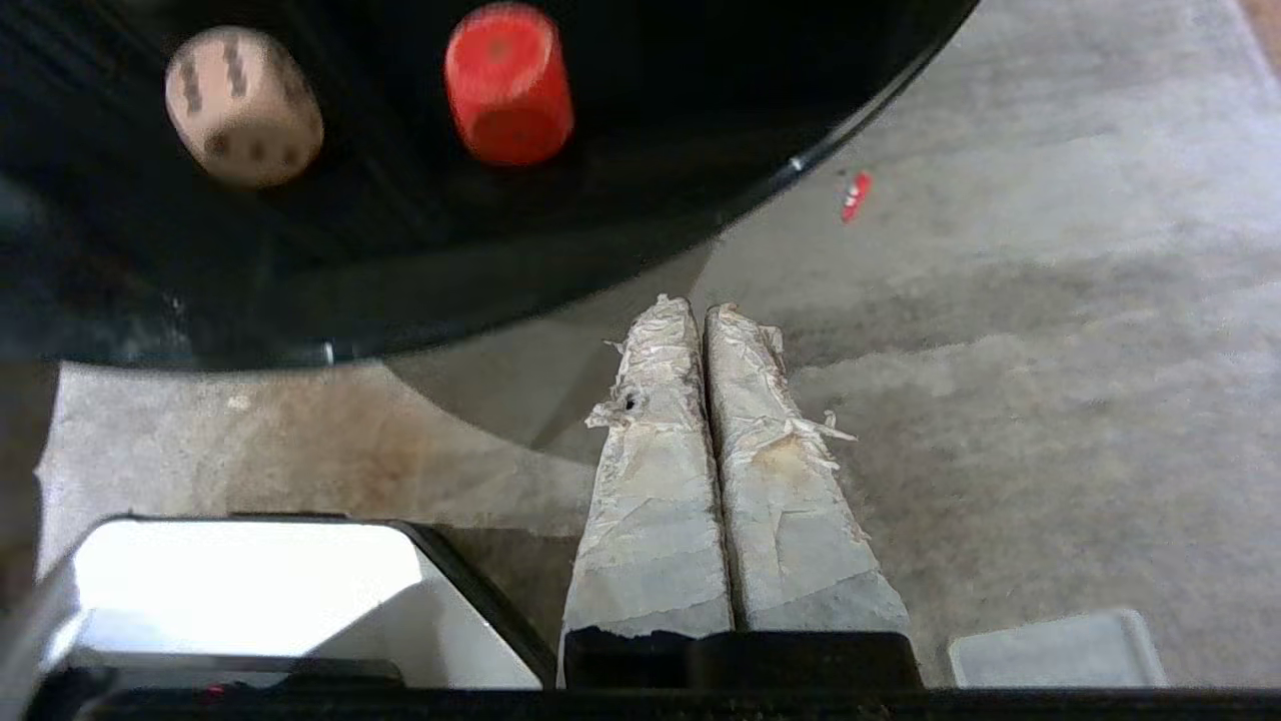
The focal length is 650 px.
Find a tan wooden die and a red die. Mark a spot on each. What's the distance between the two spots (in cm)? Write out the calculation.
Tan wooden die: at (243, 107), depth ≈ 28.6 cm
Red die: at (509, 83), depth ≈ 27.7 cm
Offset across the image ≈ 12.1 cm
Depth offset = 28.6 − 27.7 = 0.9 cm
Distance = √(offset across the image² + depth offset²) = √(12.1² + 0.9²) = 12.1 cm
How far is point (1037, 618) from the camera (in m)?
0.614
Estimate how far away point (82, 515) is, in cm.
74.2
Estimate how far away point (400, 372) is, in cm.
76.0
